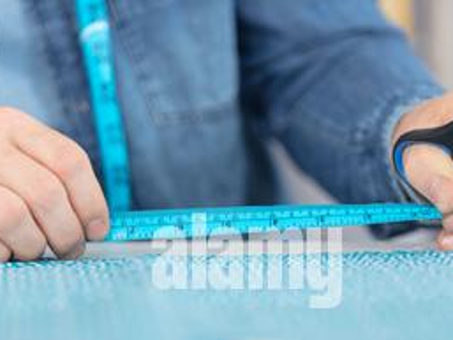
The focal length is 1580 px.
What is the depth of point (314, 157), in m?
1.095
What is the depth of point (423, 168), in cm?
85.8
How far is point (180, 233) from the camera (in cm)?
82.1
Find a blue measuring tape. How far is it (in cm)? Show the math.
Location: (258, 219)
Edges: (113, 226), (438, 212)
Size in the image = √((438 - 113)² + (226 - 212)²) = 325 px
Physical size ≈ 17.0 cm
Distance from the camera = focal length × physical size / size in the image = 1580 × 17.0 / 325 = 82.6 cm
